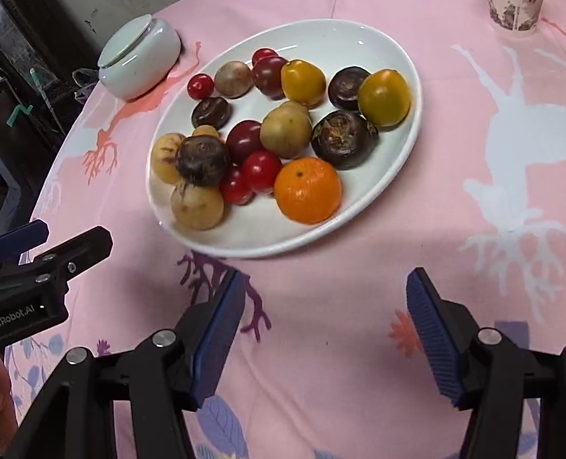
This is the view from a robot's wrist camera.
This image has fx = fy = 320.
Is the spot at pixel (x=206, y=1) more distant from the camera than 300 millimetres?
yes
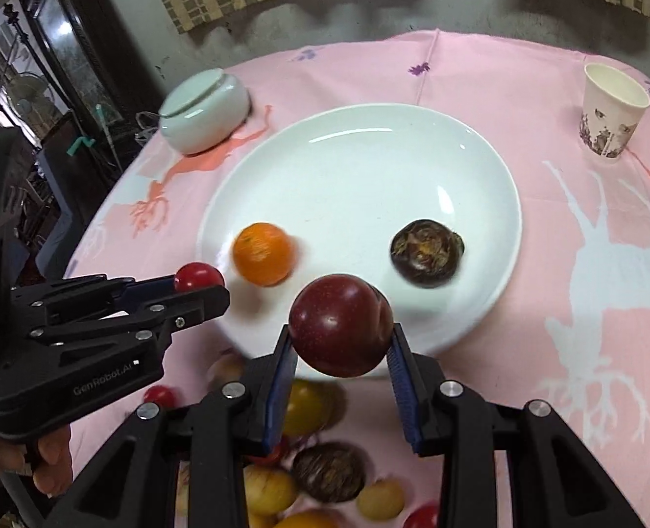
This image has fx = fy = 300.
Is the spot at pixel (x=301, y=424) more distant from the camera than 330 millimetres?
no
